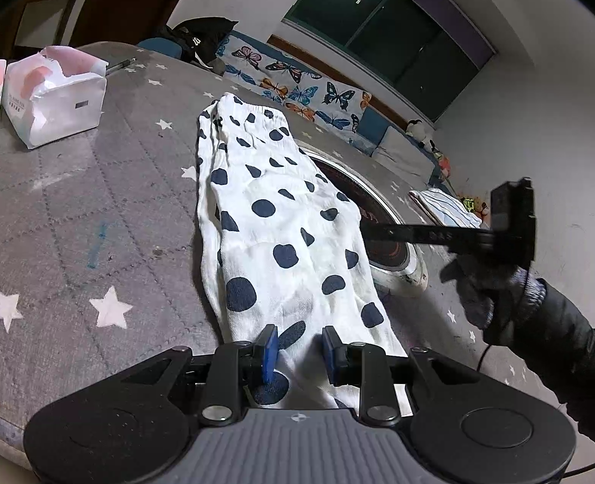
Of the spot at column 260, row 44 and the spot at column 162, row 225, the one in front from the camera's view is the spot at column 162, row 225.
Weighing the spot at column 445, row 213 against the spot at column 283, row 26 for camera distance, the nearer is the spot at column 445, row 213.
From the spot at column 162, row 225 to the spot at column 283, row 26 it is 102.9 inches.
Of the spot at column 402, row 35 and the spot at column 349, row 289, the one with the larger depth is the spot at column 402, row 35.
